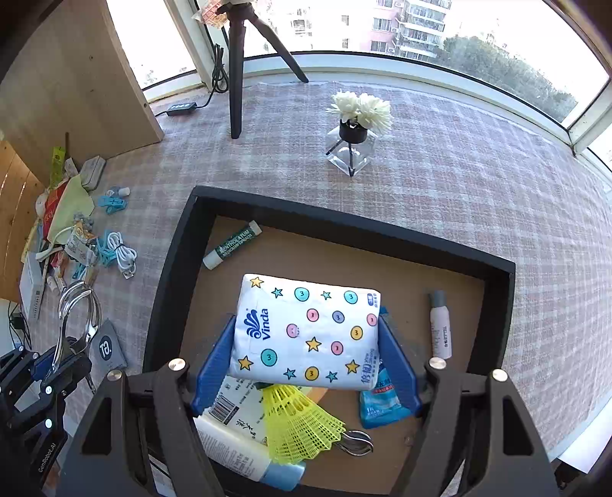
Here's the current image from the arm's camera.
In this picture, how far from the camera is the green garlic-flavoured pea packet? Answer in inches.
I don't see any green garlic-flavoured pea packet in this image.
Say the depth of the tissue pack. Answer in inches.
The camera is 4.1 in from the tissue pack.
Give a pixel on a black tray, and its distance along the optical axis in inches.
(172, 245), 8.1 in
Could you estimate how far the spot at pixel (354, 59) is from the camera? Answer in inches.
Looks like 11.6 in.
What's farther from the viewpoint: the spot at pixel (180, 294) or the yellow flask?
I can't see the yellow flask here.
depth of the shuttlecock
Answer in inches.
I'd estimate 5.3 in.
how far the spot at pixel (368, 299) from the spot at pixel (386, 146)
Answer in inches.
They're about 9.2 in apart.
